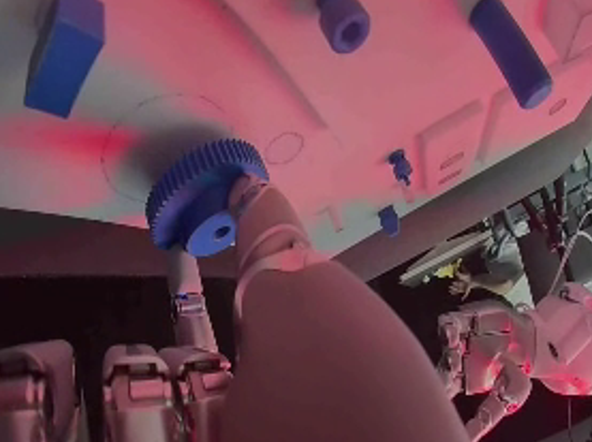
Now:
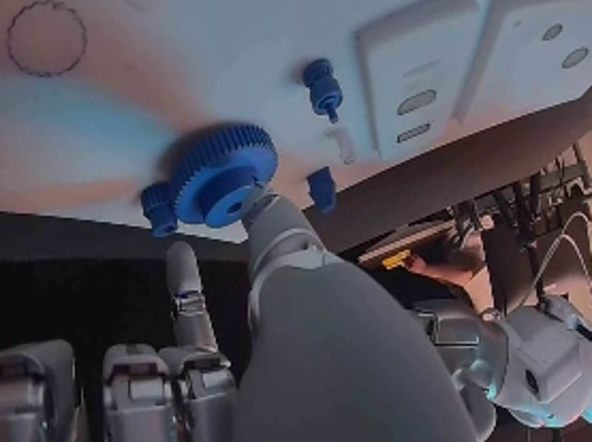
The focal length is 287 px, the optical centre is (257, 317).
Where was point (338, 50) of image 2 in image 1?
[407, 142]
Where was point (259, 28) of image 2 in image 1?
[373, 140]
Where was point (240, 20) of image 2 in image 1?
[366, 138]
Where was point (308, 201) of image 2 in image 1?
[377, 228]
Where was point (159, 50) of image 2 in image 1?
[326, 153]
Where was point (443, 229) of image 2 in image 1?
[480, 241]
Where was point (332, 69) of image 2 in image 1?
[404, 154]
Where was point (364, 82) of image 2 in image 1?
[421, 155]
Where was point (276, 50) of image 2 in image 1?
[378, 148]
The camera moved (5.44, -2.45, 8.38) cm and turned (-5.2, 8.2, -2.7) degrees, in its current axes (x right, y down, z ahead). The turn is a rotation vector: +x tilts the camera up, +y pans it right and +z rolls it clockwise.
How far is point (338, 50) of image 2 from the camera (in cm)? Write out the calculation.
Same point in image 1: (407, 142)
Lens distortion: too large to triangulate
Estimated depth ≈ 9.4 cm
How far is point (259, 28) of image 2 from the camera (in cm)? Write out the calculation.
Same point in image 1: (373, 140)
Lens distortion: too large to triangulate
Estimated depth ≈ 7.7 cm
